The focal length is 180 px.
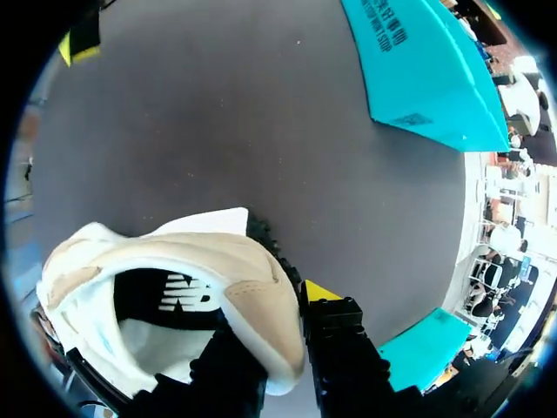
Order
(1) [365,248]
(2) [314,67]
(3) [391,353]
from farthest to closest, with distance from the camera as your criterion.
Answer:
(3) [391,353] > (1) [365,248] > (2) [314,67]

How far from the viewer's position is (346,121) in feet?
0.600

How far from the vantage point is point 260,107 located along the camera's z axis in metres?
0.158

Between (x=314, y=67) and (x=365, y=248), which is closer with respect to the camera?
(x=314, y=67)

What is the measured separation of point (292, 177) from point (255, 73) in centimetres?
12.2

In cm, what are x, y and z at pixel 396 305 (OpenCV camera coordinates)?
(19.2, 16.5, 26.3)

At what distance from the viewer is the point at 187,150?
147 millimetres

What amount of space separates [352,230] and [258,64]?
0.220 meters

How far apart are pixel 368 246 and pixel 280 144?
0.531ft

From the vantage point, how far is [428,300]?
0.997 feet

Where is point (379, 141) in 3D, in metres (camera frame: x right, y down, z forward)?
(0.112, -0.091, 0.198)

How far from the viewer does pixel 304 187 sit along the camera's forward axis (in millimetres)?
183

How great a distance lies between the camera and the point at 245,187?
0.168m

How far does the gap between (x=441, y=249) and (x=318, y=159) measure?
1.073 ft

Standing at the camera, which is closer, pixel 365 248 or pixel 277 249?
pixel 277 249

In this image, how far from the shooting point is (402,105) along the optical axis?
0.141 meters

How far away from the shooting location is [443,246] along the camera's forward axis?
28.0 cm
